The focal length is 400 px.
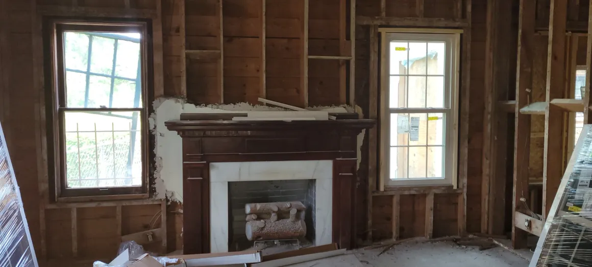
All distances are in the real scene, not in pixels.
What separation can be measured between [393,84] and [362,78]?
34cm

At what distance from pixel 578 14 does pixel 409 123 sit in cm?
213

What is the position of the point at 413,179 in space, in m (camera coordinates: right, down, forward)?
(1.23, 0.48, 4.14)

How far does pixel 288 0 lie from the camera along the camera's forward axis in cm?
383

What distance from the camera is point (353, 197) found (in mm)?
3842

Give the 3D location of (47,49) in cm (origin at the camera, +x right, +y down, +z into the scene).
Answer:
(-222, -74, 354)

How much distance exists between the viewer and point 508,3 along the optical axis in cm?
403

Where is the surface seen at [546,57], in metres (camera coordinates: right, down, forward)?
(2.65, -0.81, 4.21)

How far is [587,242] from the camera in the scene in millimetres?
2594

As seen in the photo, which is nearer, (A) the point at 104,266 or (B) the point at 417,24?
(A) the point at 104,266

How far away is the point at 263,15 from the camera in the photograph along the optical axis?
12.3 feet

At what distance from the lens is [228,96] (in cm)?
378

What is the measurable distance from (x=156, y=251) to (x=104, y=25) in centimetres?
217

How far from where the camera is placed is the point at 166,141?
3.72m

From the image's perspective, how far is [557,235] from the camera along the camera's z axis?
9.01ft

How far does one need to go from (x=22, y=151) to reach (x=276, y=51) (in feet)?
8.12

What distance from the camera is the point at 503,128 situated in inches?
163

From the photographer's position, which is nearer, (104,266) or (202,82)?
(104,266)

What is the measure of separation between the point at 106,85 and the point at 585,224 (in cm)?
396

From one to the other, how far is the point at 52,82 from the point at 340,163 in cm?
271
